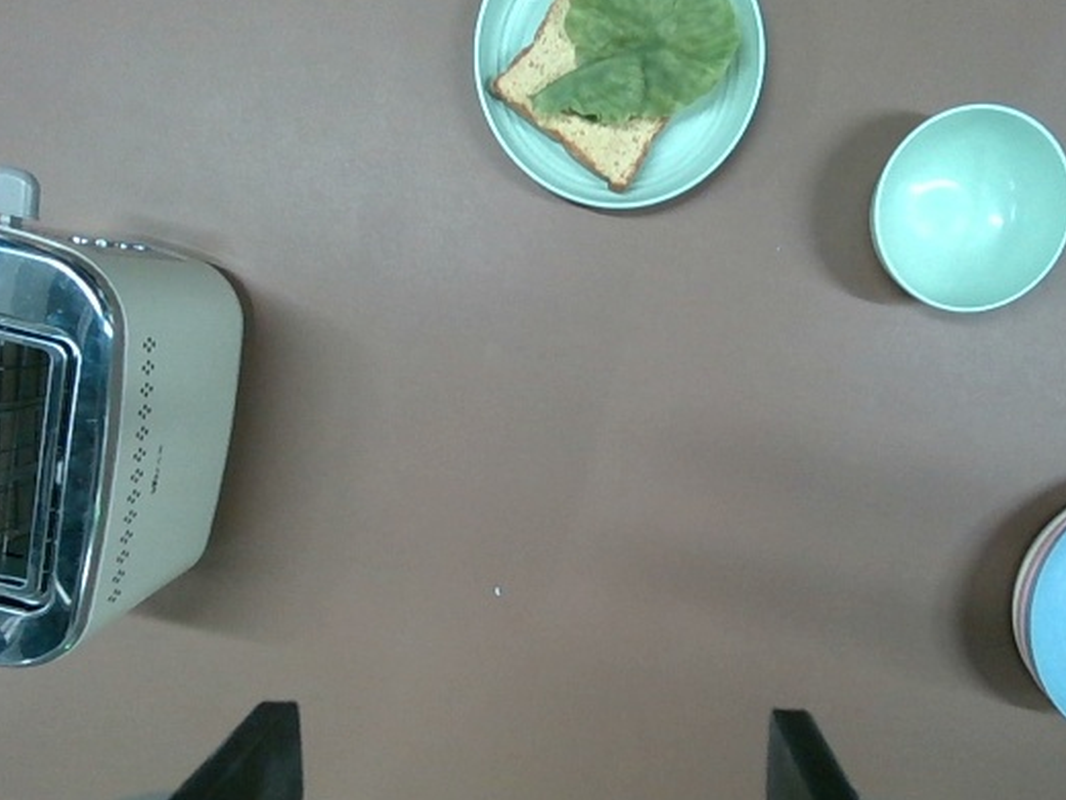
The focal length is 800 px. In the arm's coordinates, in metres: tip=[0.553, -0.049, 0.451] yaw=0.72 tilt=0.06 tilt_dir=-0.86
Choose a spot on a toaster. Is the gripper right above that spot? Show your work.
Toaster: at (68, 447)
Where the gripper would land: (572, 444)
Error right in the picture: about -0.275 m
Error up in the picture: about 0.029 m
Picture right, in the arm's axes = (cos(yaw), sin(yaw)) = (cos(0.72), sin(0.72)) = (0.752, 0.659)
Picture up, in the arm's axes = (-sin(yaw), cos(yaw)) = (-0.659, 0.752)
Move = error right * picture right + error up * picture up = -0.275 * (0.752, 0.659) + 0.029 * (-0.659, 0.752) = (-0.226, -0.159) m
New position = tip + move = (0.553, -0.049) + (-0.226, -0.159) = (0.327, -0.208) m
Distance to move = sqrt((-0.226)^2 + (-0.159)^2) = 0.276 m
Lined up (within 0.02 m)? 0.276 >= 0.02, so no
